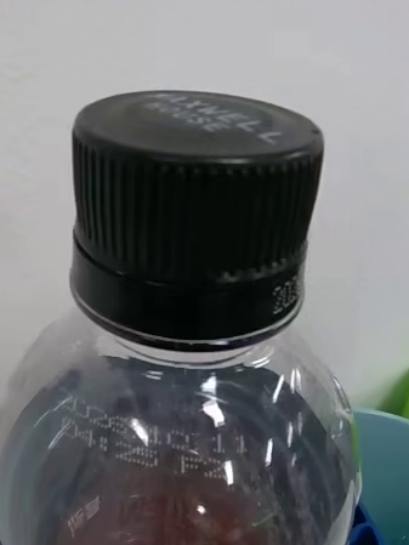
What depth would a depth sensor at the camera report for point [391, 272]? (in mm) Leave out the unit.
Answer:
353
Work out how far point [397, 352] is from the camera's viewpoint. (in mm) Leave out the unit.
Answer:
411
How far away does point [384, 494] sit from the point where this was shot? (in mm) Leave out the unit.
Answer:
374
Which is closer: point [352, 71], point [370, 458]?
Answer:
point [352, 71]
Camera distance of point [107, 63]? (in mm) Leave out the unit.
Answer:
190
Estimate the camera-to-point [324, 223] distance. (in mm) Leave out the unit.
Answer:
293
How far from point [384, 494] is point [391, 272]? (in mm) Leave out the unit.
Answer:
178
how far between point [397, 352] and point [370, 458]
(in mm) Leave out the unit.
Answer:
93
